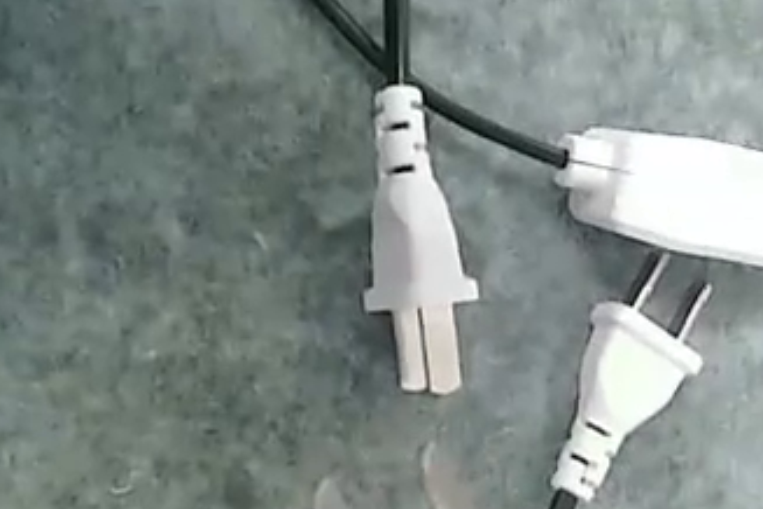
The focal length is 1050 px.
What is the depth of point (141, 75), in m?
0.164
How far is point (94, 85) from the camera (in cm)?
16.1
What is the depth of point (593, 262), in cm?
20.7
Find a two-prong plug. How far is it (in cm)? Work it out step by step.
Location: (638, 363)
Edge pixels: (586, 347), (661, 410)
Apparent size = sqrt((661 - 586)^2 + (410 - 347)^2) = 98 px
True size: about 1.9 cm
Distance from the camera = focal length * true size / apparent size = 1050 * 1.9 / 98 = 20.4 cm
